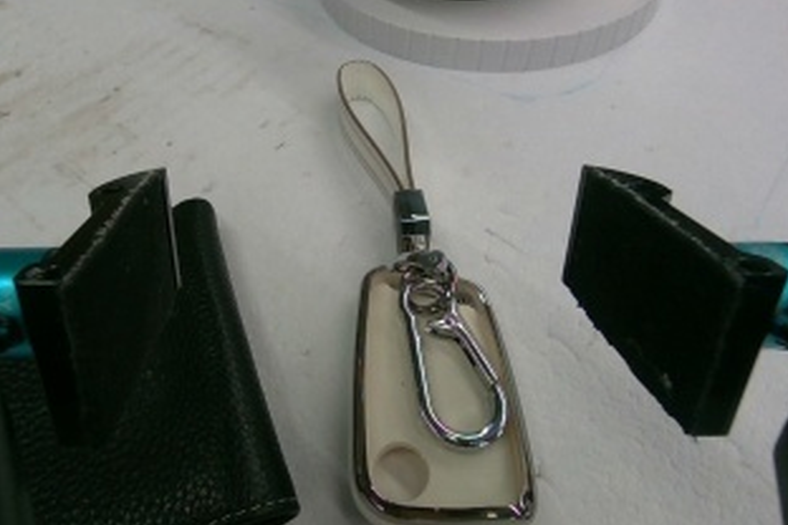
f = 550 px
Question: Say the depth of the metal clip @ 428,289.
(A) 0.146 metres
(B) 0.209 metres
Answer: (A) 0.146 metres

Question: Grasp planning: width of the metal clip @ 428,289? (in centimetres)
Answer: 1.7 centimetres

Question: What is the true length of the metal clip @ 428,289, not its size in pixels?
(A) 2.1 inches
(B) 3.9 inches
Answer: (A) 2.1 inches

